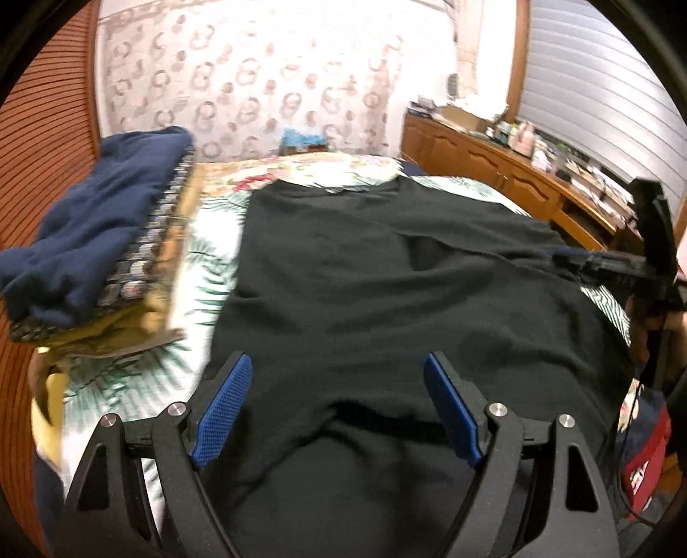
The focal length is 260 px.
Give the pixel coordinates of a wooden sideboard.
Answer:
(494, 172)

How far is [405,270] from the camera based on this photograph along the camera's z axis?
0.222m

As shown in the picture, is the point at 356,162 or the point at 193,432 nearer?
the point at 193,432

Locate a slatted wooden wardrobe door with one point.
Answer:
[39, 172]

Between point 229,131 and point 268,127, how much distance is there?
0.287 metres

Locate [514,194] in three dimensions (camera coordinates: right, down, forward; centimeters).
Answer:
(97.4, -52.2, 115.5)

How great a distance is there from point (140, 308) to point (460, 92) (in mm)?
2326

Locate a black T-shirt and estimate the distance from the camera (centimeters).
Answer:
(387, 301), 19.7 centimeters

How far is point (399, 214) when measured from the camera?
0.965 feet

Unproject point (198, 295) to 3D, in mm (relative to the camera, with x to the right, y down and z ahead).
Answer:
(-119, 5, 206)

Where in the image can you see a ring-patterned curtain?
[266, 82]

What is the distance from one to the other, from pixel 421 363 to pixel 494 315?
89mm

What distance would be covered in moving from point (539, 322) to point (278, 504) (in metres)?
0.250

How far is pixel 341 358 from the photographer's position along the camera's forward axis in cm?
15.9

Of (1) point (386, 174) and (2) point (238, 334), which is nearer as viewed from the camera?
(2) point (238, 334)

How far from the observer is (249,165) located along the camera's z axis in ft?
3.775

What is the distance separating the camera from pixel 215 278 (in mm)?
222

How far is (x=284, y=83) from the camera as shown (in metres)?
1.452

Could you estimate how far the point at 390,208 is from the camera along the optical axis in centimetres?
30.5

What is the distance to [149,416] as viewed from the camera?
0.128m
